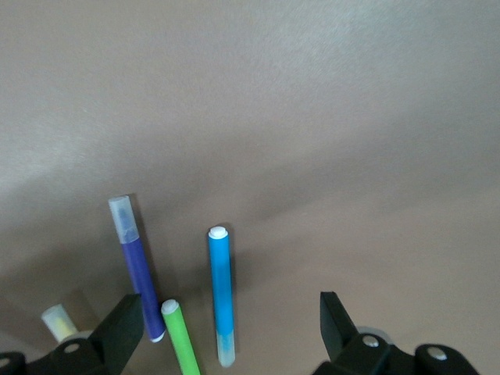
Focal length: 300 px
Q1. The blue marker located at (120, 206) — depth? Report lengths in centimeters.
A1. 23.3 cm.

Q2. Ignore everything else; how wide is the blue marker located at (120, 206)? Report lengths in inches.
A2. 0.6 in.

